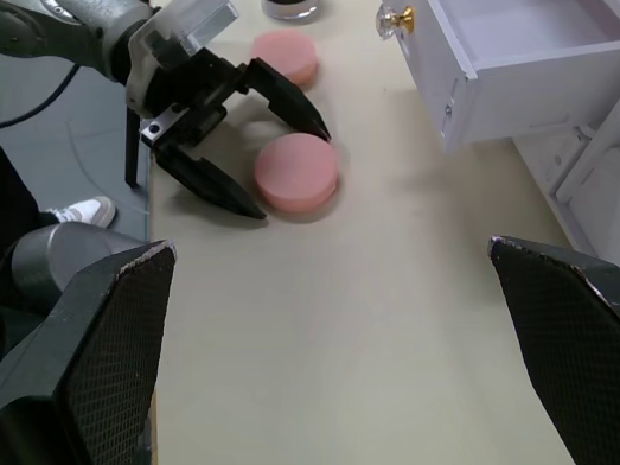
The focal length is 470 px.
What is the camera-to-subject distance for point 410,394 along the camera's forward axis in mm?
247

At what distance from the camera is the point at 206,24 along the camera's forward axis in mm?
231

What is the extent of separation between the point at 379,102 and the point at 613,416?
310 mm

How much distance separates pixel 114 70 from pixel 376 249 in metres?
0.209

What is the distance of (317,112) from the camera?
330 millimetres

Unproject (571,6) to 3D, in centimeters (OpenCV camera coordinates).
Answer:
(15.1, -13.0, 26.6)

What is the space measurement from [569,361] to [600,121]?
20.3cm

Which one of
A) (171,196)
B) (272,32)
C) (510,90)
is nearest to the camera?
(510,90)

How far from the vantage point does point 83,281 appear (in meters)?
0.073

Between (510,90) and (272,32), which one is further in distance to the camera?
(272,32)

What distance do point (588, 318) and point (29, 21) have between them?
341 mm

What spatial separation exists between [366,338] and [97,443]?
0.687 feet

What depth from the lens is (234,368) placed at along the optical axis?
10.12 inches

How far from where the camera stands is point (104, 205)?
3.946ft

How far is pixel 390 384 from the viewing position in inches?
9.83

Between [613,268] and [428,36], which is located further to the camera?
[428,36]

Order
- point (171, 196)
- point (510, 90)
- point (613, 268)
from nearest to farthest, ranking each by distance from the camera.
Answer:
point (613, 268)
point (510, 90)
point (171, 196)

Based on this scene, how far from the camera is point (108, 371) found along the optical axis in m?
0.068

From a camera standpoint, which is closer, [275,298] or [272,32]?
[275,298]

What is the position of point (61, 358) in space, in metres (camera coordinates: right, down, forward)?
(-0.032, 0.016, 0.060)

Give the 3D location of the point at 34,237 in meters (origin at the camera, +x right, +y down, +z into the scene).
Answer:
(-0.249, 0.005, 0.411)

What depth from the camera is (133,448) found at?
0.248ft

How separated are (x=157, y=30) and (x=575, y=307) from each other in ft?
0.738
